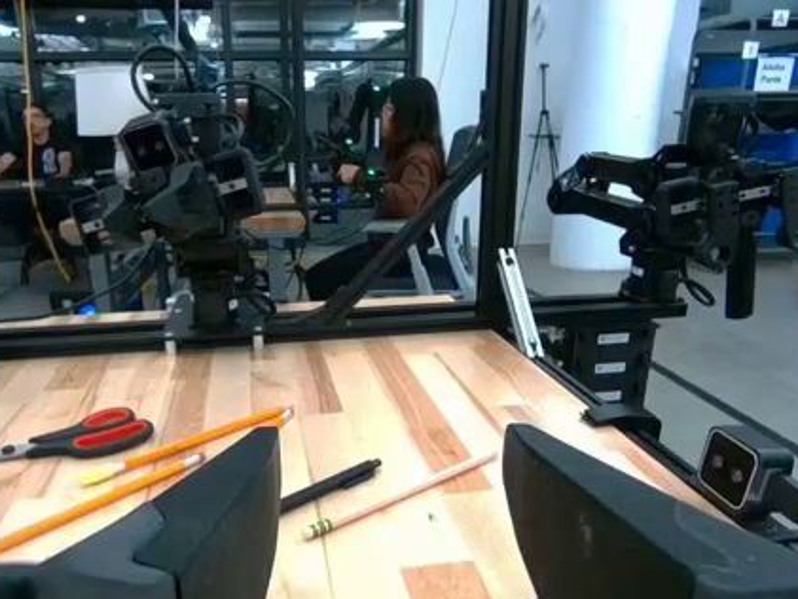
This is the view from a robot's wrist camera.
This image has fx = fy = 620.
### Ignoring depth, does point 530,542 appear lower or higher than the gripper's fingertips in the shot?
lower

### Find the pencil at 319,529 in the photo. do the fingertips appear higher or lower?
higher

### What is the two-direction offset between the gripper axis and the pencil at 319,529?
left: 2.6 centimeters / down: 20.1 centimeters

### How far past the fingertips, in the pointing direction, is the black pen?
31.6 centimeters

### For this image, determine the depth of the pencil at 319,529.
41.3 centimeters

